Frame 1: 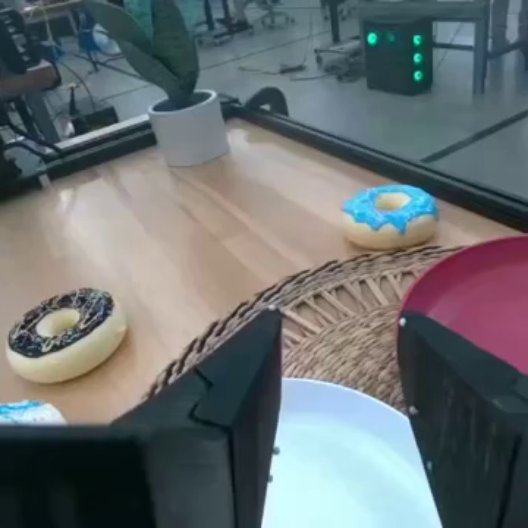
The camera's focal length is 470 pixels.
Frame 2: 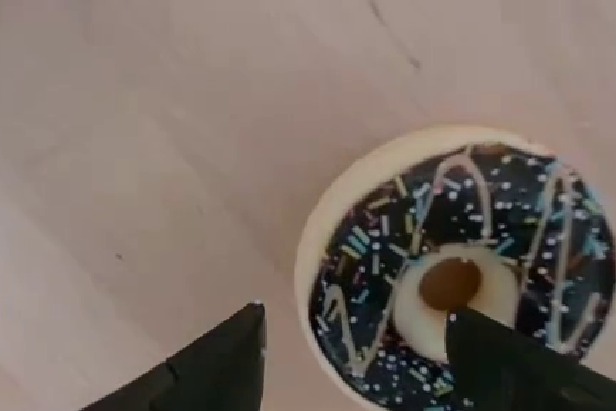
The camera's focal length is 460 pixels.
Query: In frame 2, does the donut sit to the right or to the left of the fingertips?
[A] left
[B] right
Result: [B] right
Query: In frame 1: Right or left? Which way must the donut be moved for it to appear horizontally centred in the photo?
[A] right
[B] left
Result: [A] right
